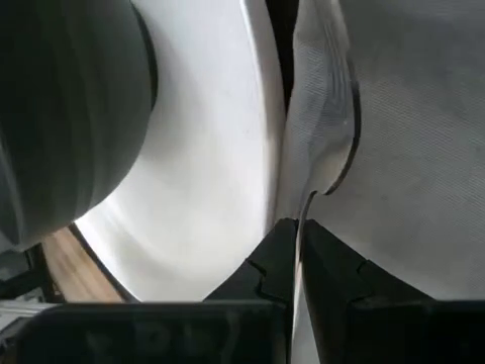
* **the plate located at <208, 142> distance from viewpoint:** 0.16m.
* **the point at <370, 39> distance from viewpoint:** 0.09m.
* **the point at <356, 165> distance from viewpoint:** 0.11m.
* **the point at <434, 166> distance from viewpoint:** 0.09m.
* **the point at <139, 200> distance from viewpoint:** 0.23m.
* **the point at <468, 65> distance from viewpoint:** 0.08m.
